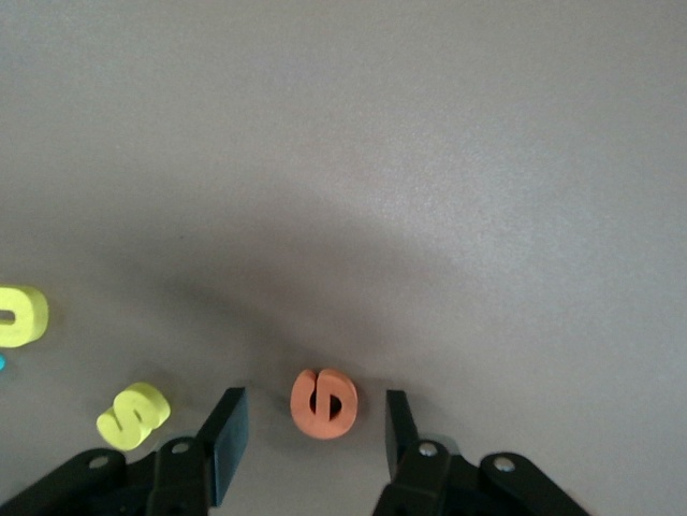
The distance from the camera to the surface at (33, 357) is 172 millimetres.
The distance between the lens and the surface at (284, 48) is 160 millimetres.
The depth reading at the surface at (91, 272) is 168 millimetres.
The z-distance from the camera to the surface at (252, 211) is 164 millimetres.
